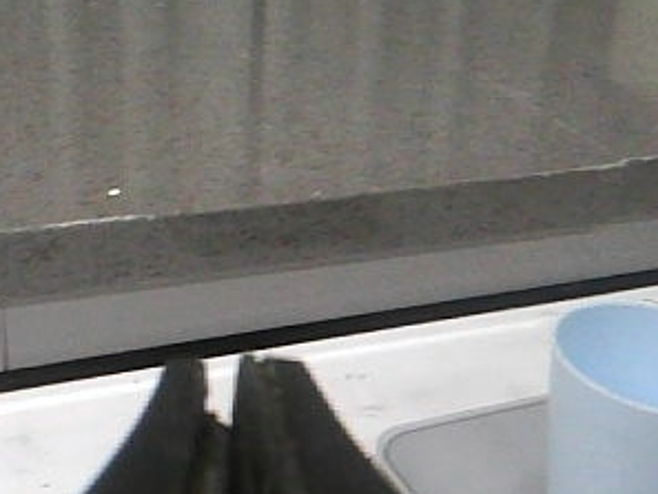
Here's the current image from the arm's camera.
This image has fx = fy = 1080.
Please tell me the depth of the surface at (397, 280) as seen from the camera. (in centimeters) Just the number.
=> 64.8
Checking: how far is the surface at (193, 368) from my camera right now? (in centimeters) Just the number.
=> 11.8
Need depth of the surface at (291, 109) from the camera. (in centimeters) Just the number.
=> 70.4
Range to the surface at (127, 286)? (in centimeters) Just the number.
=> 56.6
In this picture, how far from the camera is the surface at (156, 306)? (in centimeters) Just the number.
=> 58.3
Where along the depth axis is the surface at (244, 209), counting from the camera? (in centimeters) Just the number.
=> 57.0
Judging from the image, how far is the surface at (291, 109) from the surface at (397, 280)? (in centimeters) Just the number.
=> 13.8
